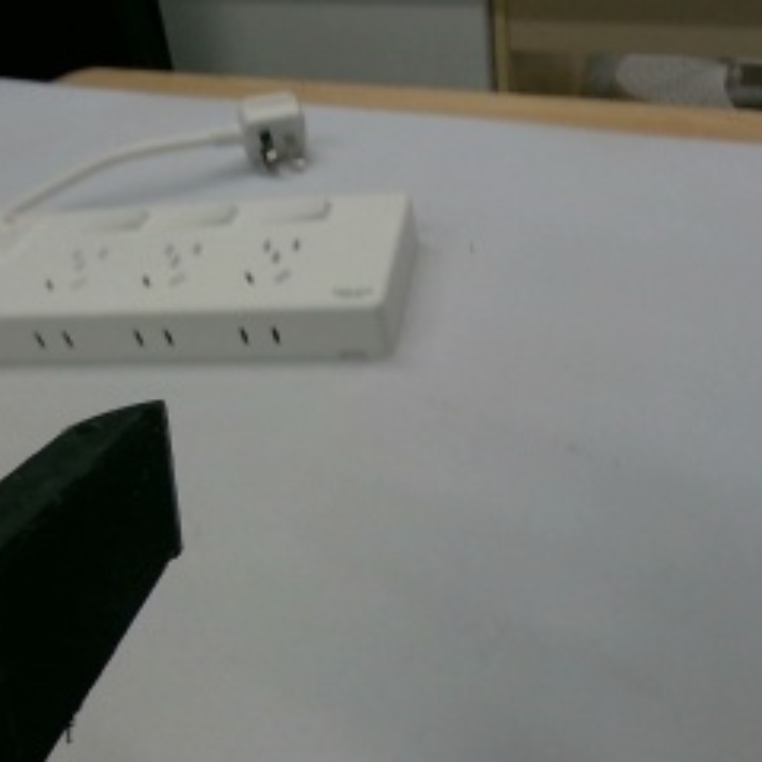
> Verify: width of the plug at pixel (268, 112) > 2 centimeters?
yep
